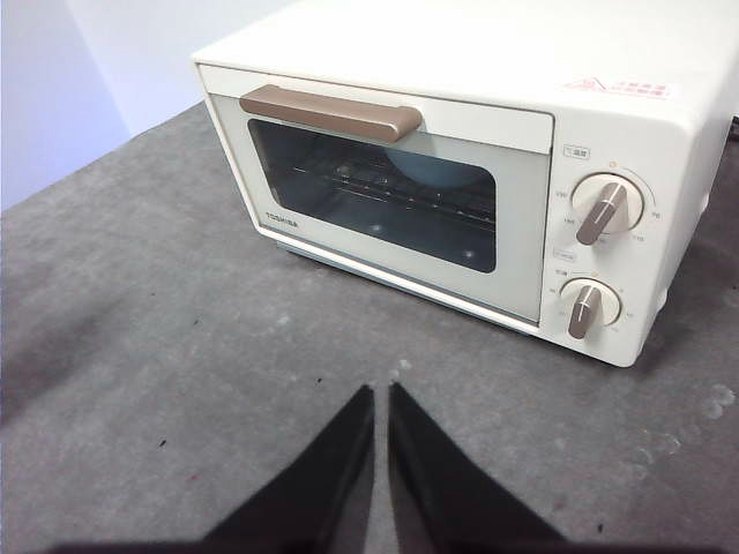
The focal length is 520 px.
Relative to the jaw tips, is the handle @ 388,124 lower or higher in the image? In the image, the handle @ 388,124 appears higher than the jaw tips.
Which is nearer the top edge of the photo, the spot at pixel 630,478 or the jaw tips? The jaw tips are nearer the top of the photo than the spot at pixel 630,478.
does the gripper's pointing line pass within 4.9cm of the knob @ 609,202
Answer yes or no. No
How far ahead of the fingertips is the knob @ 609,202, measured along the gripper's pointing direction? 14.9cm or so.
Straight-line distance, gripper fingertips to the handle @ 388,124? Around 21.3cm, I'd say.
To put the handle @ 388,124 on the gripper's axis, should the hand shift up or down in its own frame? Move up.
